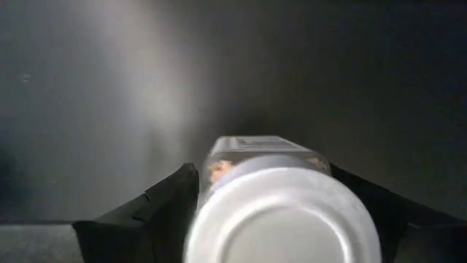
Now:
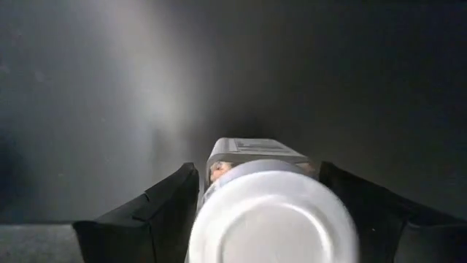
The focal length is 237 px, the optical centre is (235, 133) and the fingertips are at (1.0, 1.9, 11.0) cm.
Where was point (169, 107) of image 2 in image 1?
[167, 108]
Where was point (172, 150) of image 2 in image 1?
[169, 152]
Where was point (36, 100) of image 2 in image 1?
[27, 102]
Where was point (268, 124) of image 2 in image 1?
[270, 122]
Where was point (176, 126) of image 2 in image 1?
[174, 128]
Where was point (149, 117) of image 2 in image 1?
[146, 118]
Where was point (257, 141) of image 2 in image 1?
[261, 138]
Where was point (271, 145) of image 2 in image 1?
[276, 141]
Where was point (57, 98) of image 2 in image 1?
[49, 100]
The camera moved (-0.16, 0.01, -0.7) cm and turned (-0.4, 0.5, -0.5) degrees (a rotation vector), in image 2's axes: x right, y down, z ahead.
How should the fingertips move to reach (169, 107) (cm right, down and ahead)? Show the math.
Match in image 1: (167, 108)
Lens distortion: small
Without the rotation = (167, 108) rotated by (0.4, -0.5, 0.5) degrees = (165, 106)
Parallax in x = 165 − 169 = -4 px, too small to triangulate
Estimated depth ≈ 16.8 cm
Right of the camera = (x − centre x) × depth / focal length = (169 − 235) × 16.8 / 237 = -4.7 cm
Down from the camera = (y − centre y) × depth / focal length = (107 − 133) × 16.8 / 237 = -1.8 cm
Offset = (right, down, depth) − fingertips = (-4.7, -1.8, 16.8) − (1.0, 1.9, 11.0) = (-5.7, -3.7, 5.8) cm
Is that point where the fingertips would close? no
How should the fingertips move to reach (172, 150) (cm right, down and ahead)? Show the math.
Match in image 1: (169, 152)
Lens distortion: small
Without the rotation = (169, 152) rotated by (0.4, -0.5, 0.5) degrees = (167, 150)
Parallax in x = 167 − 172 = -5 px, too small to triangulate
Estimated depth ≈ 17.0 cm
Right of the camera = (x − centre x) × depth / focal length = (172 − 235) × 17.0 / 237 = -4.5 cm
Down from the camera = (y − centre y) × depth / focal length = (150 − 133) × 17.0 / 237 = 1.2 cm
Offset = (right, down, depth) − fingertips = (-4.5, 1.2, 17.0) − (1.0, 1.9, 11.0) = (-5.5, -0.7, 6.0) cm
Is that point where the fingertips would close? no
